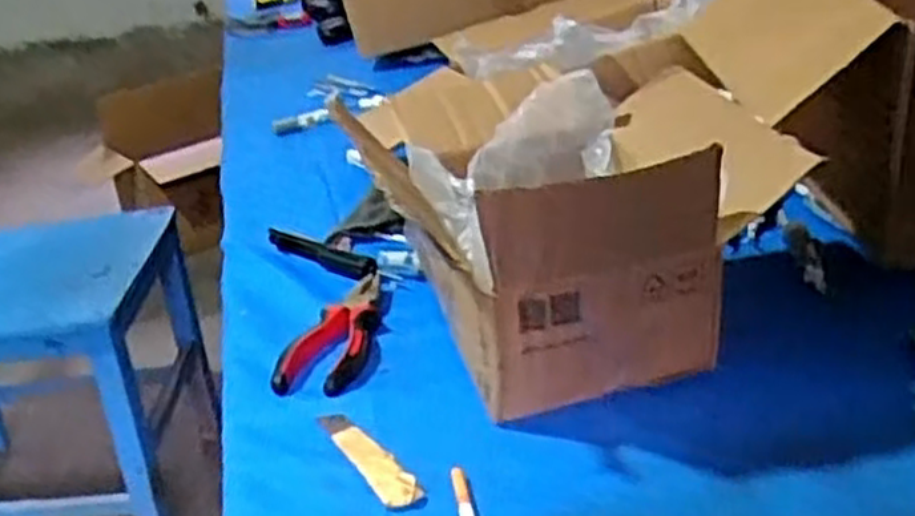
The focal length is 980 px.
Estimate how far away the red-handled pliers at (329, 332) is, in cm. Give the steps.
Edges: (381, 276), (271, 388)
Real size parallel to the image plane: about 11.7 cm
Size in pixels = sqrt((381 - 271)^2 + (388 - 276)^2) = 157 px
Depth = focal length * real size / size in pixels = 980 * 11.7 / 157 = 73.0 cm
